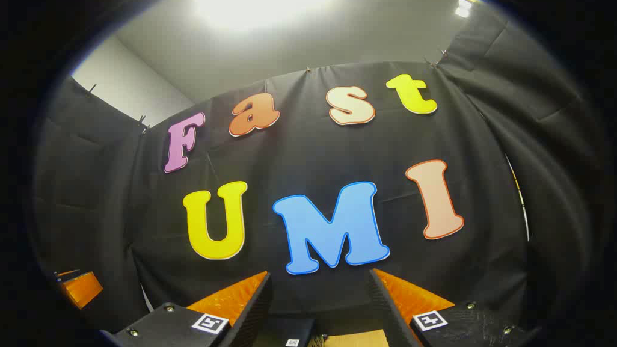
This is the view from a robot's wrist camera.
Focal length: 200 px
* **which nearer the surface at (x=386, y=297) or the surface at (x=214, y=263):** The surface at (x=386, y=297).
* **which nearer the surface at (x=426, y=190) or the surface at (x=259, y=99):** The surface at (x=426, y=190).
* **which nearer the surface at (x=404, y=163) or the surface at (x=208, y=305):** The surface at (x=208, y=305).
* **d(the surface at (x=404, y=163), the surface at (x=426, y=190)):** 123 millimetres.
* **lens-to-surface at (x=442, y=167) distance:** 540 millimetres.
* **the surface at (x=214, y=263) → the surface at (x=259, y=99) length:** 774 millimetres.
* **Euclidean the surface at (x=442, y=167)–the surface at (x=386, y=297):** 619 millimetres.
